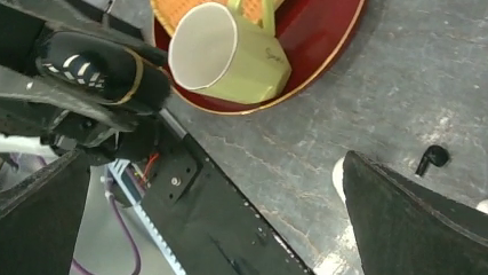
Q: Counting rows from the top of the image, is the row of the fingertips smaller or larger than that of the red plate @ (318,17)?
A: larger
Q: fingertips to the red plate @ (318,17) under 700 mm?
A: yes
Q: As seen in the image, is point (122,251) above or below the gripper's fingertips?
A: below
